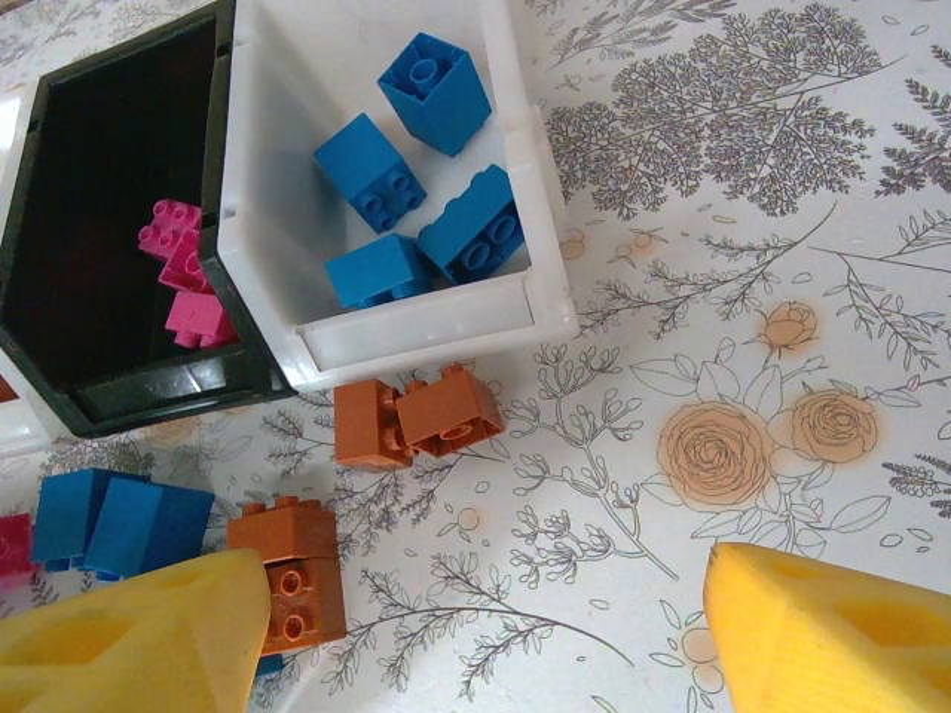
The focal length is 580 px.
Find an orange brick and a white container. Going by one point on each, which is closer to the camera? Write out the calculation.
Orange brick: pixel (291, 531), depth ~ 22.1 cm
White container: pixel (308, 60), depth ~ 28.0 cm
Comparison: 22.1 < 28.0
Closer: orange brick
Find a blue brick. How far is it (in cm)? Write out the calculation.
Pixel: (434, 89)
Edge pixels: (397, 57), (479, 127)
Apparent size = sqrt((479 - 397)**2 + (127 - 57)**2) = 108 px
Actual size ~ 4.9 cm
Distance from the camera = focal length * actual size / apparent size = 580 * 4.9 / 108 = 26.3 cm
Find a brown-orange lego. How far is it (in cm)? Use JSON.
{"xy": [448, 415], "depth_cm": 21.5}
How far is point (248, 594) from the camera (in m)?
0.088
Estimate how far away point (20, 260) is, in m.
0.255
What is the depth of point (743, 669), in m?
0.083
